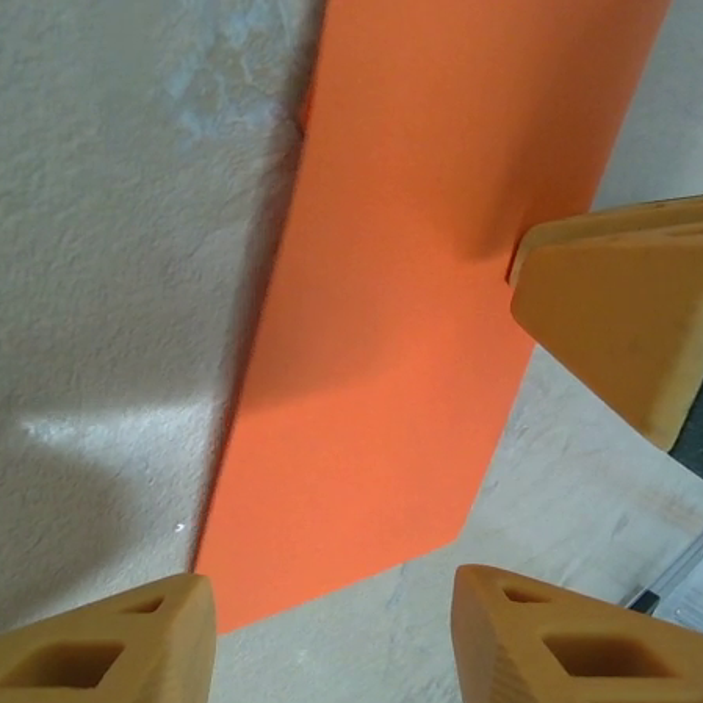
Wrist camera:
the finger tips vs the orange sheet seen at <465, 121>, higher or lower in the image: lower
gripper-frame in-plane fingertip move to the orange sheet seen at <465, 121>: right 25 millimetres, up 64 millimetres
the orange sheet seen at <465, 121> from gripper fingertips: 85 millimetres
